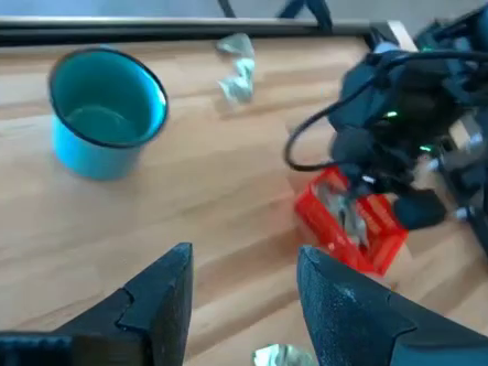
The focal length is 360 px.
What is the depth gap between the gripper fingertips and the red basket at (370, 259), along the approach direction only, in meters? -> ~0.350 metres
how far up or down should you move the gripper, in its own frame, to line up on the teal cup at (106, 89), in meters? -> up 0.038 metres
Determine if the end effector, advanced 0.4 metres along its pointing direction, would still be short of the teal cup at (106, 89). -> nope
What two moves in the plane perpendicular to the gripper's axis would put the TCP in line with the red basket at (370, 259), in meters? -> right 0.206 metres, down 0.193 metres
